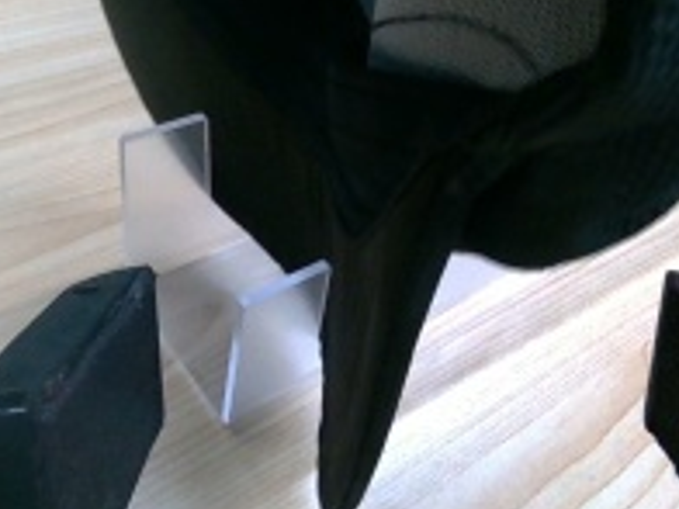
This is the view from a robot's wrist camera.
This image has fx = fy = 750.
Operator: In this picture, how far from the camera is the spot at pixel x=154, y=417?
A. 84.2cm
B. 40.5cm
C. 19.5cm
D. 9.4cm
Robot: D. 9.4cm
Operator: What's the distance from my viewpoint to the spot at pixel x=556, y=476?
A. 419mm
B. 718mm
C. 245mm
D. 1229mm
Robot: C. 245mm
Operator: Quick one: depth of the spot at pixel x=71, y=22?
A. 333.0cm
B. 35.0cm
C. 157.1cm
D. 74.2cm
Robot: B. 35.0cm
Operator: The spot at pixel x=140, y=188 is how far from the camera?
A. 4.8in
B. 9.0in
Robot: B. 9.0in
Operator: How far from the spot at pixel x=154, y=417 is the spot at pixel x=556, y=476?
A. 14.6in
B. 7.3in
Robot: B. 7.3in
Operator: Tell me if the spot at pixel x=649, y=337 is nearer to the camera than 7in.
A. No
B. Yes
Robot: A. No
